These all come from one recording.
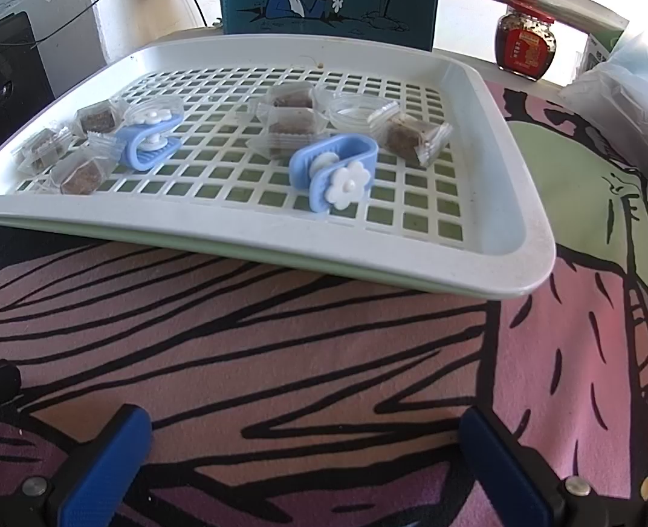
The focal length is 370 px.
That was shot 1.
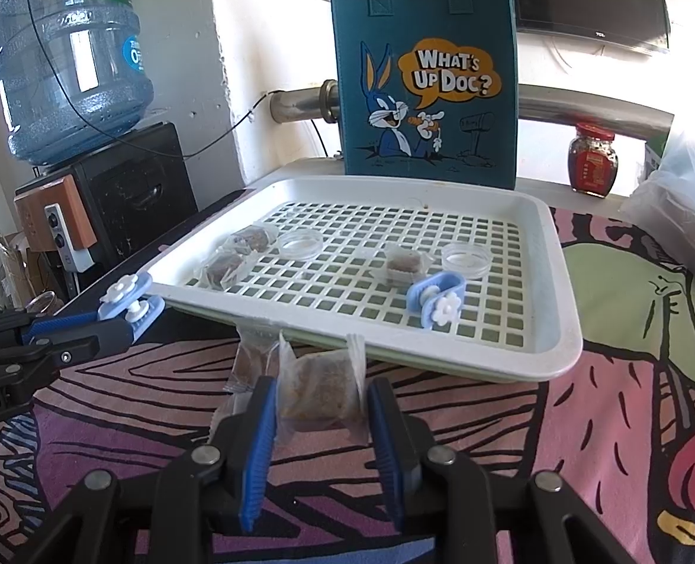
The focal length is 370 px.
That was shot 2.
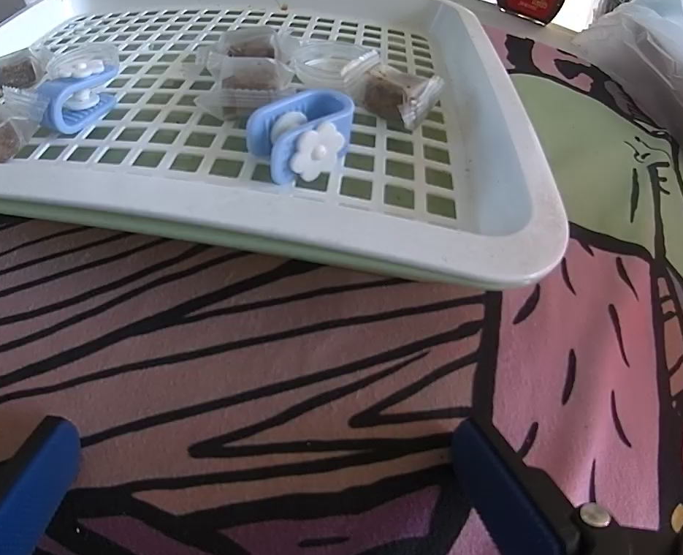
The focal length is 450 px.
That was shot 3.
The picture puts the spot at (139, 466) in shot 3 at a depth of 4 inches.
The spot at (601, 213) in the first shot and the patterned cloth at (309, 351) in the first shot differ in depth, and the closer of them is the patterned cloth at (309, 351) in the first shot.
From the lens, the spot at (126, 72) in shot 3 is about 8 inches away.
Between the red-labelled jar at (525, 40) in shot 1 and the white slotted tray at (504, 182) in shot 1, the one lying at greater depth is the red-labelled jar.
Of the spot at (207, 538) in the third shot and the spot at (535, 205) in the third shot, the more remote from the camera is the spot at (535, 205) in the third shot.
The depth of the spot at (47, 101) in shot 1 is 15 inches.
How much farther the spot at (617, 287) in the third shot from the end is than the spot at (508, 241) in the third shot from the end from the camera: 1 inch.
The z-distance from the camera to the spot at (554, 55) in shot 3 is 12 inches.
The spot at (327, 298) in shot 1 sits 6 inches from the camera.
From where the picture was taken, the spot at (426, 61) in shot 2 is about 17 inches away.
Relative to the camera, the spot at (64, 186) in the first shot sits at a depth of 6 inches.
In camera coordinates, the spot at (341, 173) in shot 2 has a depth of 22 inches.
